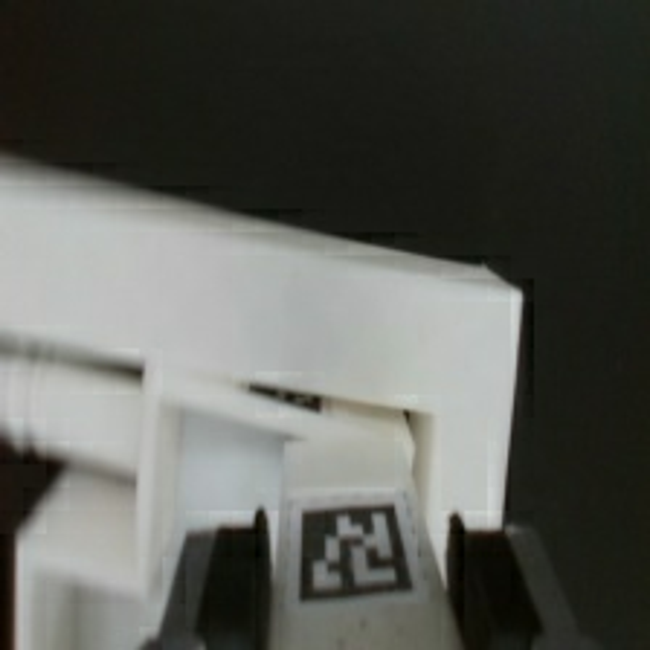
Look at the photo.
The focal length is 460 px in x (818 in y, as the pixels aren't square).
4.5 centimeters: is the spot at pixel column 73, row 245 farther than that from the camera? (yes/no)
Answer:
yes
Report the depth value at the spot at pixel column 68, row 300. Report lengths in cm.
Answer:
approximately 11.0 centimeters
Out of the spot at pixel column 564, row 445 and the spot at pixel column 88, row 538, which one is the farther away?
Answer:
the spot at pixel column 564, row 445
how far away is the spot at pixel column 204, row 433 from the camera in this shot
Report lengths in cm.
Answer:
approximately 14.2 centimeters
What's the depth to the spot at pixel column 634, row 404? Report lengths in cm.
Answer:
approximately 14.8 centimeters
How far away from the viewer does the spot at pixel column 15, row 137 sit? Report lengths in cm.
Answer:
approximately 13.3 centimeters
